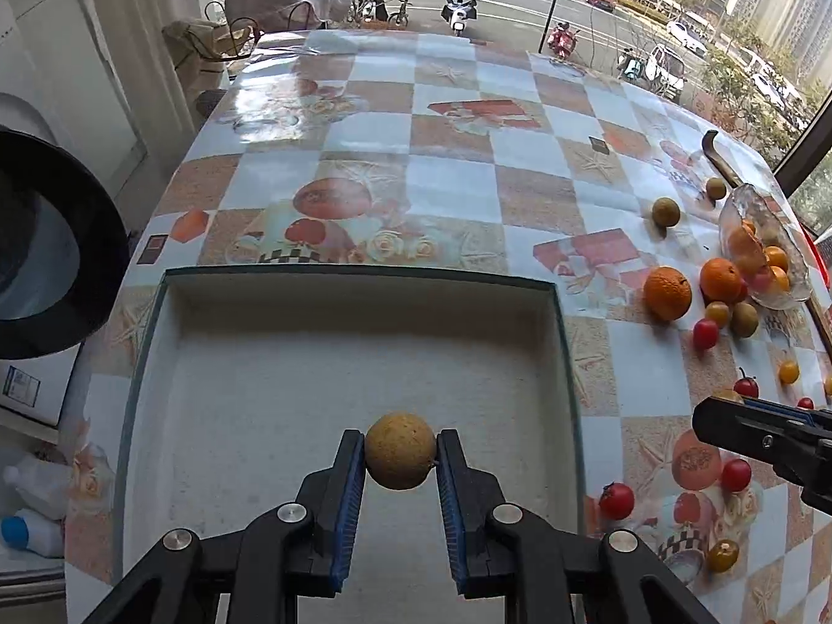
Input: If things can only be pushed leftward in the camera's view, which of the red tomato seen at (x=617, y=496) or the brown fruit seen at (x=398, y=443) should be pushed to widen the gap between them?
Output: the brown fruit
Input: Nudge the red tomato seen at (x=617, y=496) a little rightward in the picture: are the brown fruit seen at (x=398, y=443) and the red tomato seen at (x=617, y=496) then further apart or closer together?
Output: further apart
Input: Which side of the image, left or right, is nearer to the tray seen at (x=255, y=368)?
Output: left
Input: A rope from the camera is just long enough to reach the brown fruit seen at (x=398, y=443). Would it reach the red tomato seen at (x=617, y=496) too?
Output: no
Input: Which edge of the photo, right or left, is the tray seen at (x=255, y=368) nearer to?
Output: left
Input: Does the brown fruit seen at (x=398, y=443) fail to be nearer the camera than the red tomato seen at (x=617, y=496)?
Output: no
